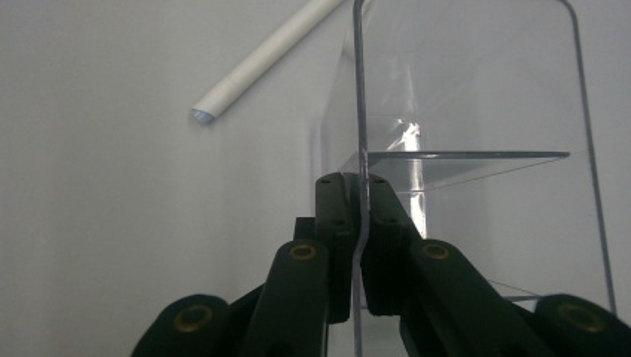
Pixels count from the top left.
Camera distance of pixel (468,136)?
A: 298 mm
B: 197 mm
B
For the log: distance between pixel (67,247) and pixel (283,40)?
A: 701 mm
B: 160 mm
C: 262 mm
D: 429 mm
B
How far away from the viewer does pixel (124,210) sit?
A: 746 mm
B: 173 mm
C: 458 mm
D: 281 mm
B
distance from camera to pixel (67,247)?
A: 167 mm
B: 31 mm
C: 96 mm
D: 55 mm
A
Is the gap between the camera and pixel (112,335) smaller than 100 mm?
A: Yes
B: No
B
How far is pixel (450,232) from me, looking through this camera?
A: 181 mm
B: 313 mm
A
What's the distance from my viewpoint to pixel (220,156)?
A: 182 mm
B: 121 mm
A
